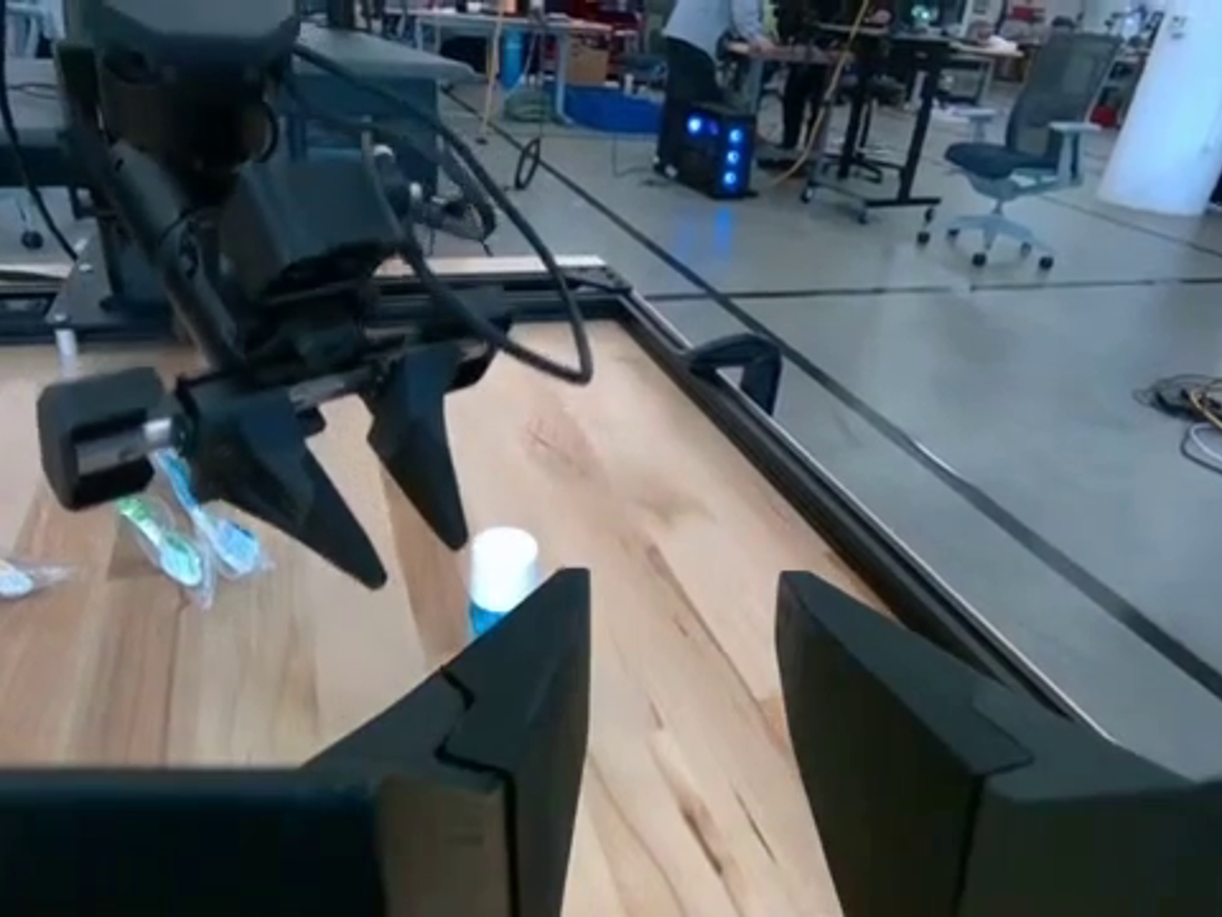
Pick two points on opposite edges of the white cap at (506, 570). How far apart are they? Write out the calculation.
Actual size ≈ 2.2 cm
Edges: (472, 570), (538, 570)
Size in pixels = 538 - 472 = 66 px
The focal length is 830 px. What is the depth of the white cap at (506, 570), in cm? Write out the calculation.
Distance from the camera = focal length × actual size / size in pixels = 830 × 2.2 / 66 = 27.7 cm
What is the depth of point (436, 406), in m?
0.326
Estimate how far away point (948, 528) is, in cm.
203.7
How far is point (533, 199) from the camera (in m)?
4.342
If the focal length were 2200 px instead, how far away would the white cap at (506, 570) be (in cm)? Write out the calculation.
Distance from the camera = focal length × actual size / size in pixels = 2200 × 2.2 / 66 = 73.3 cm
